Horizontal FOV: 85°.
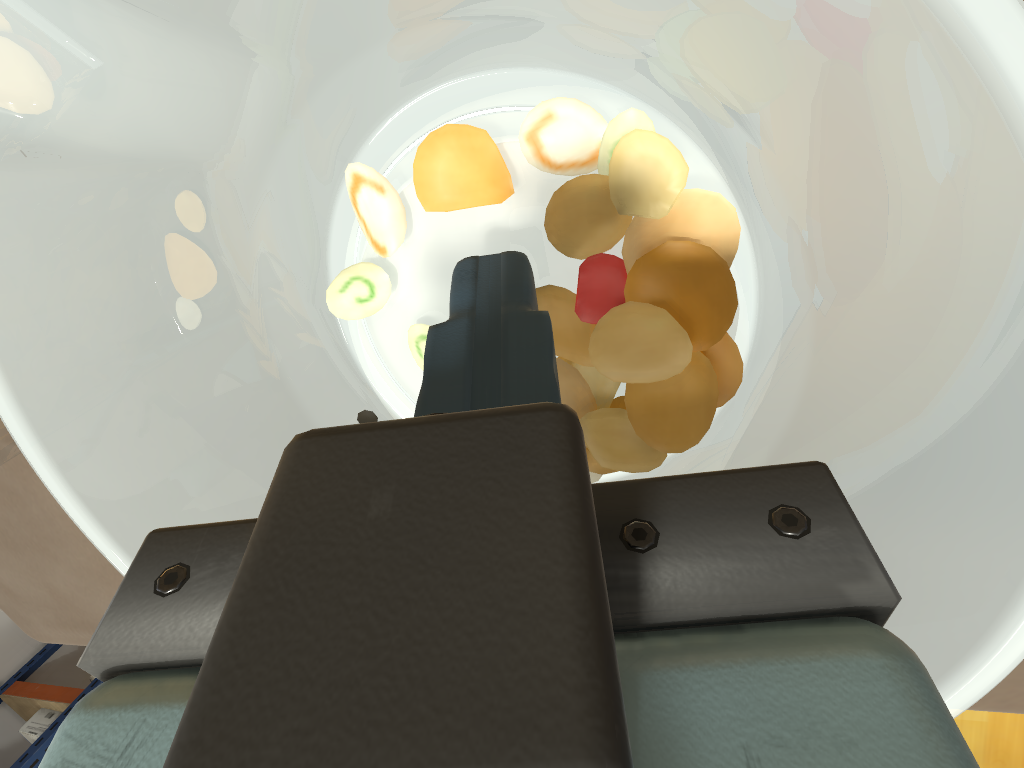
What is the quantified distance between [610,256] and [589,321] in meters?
0.021

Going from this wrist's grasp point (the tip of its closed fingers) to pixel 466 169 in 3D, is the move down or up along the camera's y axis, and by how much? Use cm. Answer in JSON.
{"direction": "up", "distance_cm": 3.6}

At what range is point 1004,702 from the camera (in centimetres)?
25.6

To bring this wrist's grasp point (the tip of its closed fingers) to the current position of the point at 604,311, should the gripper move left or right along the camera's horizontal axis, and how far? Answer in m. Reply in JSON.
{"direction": "right", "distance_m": 0.031}

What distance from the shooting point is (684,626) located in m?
0.062

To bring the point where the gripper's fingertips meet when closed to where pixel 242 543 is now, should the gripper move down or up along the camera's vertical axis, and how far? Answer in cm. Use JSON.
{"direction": "down", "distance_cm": 4.6}

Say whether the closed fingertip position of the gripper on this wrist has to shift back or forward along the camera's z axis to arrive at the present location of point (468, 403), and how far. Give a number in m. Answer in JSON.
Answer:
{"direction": "back", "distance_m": 0.052}

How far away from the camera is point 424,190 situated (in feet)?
0.533

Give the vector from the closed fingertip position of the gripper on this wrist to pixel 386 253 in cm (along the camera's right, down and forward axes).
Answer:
(-3.5, -1.6, 1.6)

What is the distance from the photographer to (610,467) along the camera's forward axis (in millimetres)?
188

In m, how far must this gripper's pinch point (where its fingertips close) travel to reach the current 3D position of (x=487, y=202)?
0.028

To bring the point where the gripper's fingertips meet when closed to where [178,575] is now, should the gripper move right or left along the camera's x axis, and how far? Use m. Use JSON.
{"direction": "left", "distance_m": 0.040}

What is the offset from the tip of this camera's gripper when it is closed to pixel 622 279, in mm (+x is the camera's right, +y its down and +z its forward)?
(36, -6, 4)

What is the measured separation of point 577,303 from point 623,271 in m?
0.017

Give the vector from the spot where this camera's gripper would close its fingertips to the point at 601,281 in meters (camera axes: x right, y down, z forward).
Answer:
(0.030, -0.006, 0.006)

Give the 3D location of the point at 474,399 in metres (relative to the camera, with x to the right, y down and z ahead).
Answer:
(-0.007, 0.003, 0.106)

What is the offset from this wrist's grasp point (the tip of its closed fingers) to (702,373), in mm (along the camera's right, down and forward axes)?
(60, 21, 9)

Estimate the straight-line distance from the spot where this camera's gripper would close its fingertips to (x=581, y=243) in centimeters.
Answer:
2.8

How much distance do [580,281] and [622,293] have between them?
0.013 metres

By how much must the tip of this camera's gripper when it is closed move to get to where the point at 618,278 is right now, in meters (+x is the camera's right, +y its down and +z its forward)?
(0.034, -0.006, 0.005)
